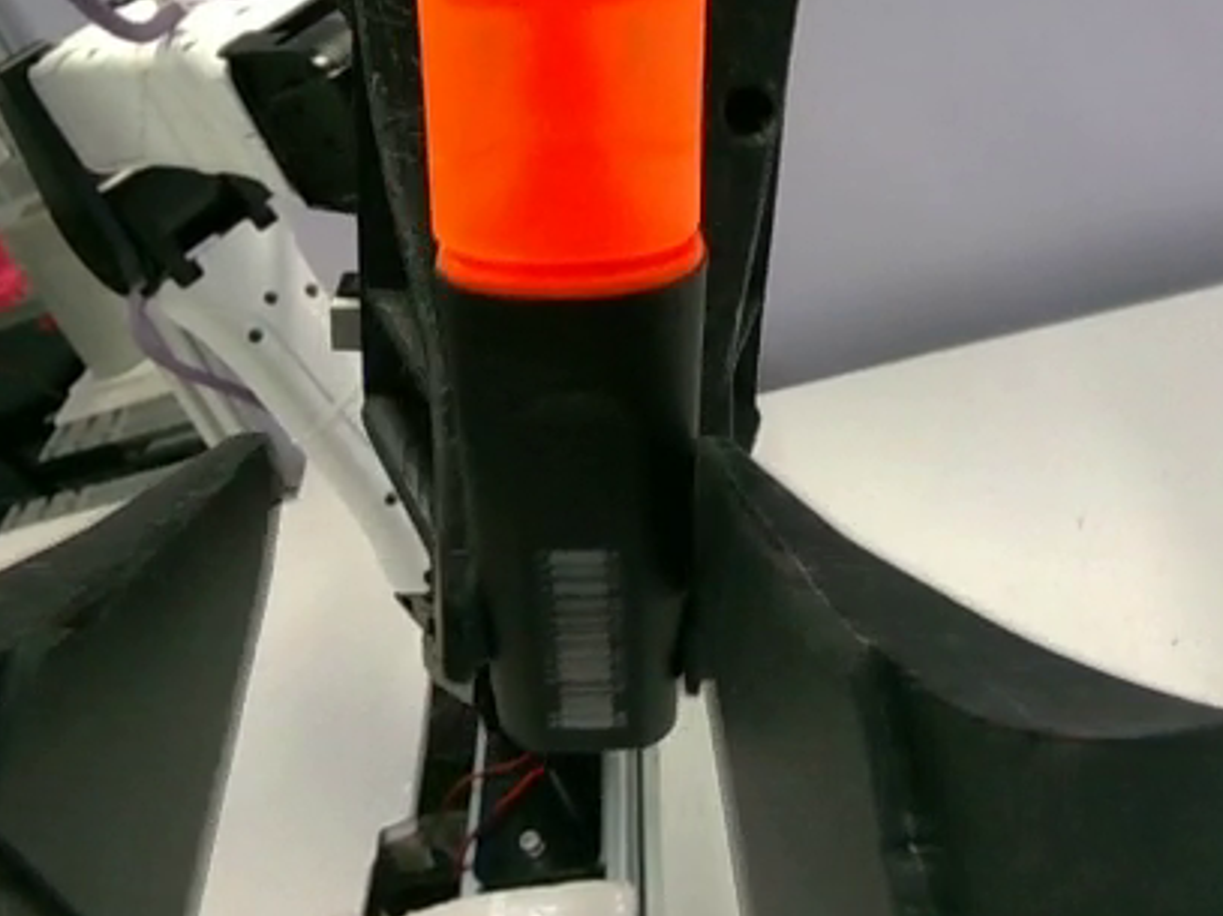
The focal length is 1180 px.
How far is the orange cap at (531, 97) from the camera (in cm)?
10.7
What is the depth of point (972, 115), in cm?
76.2
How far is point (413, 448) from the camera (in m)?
0.203
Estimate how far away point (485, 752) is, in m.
0.661
